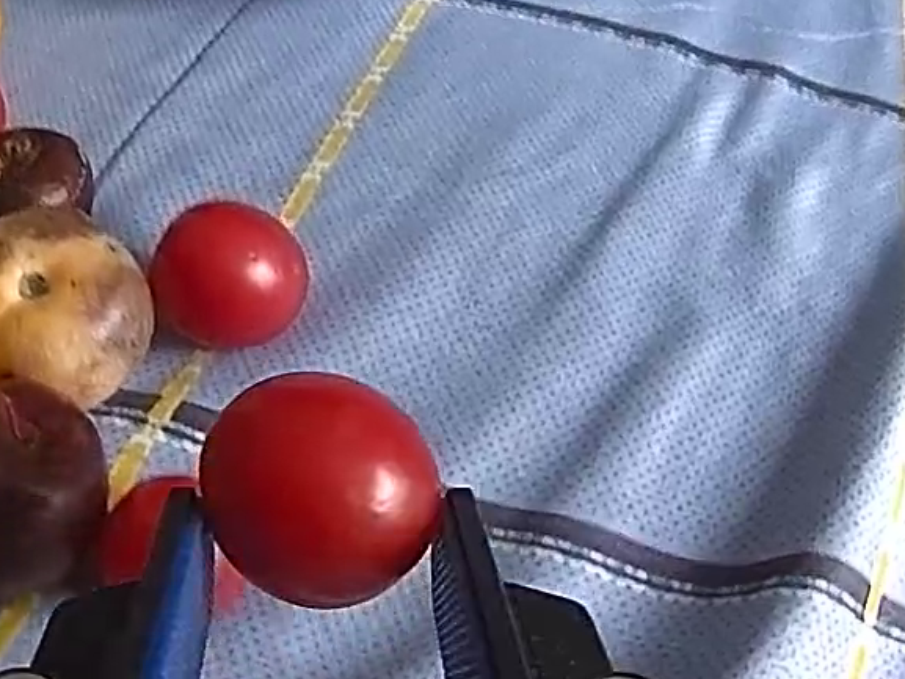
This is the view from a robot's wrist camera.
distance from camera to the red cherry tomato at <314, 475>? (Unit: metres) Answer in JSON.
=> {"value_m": 0.113}
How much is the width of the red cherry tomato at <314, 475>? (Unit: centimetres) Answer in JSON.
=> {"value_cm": 3.0}
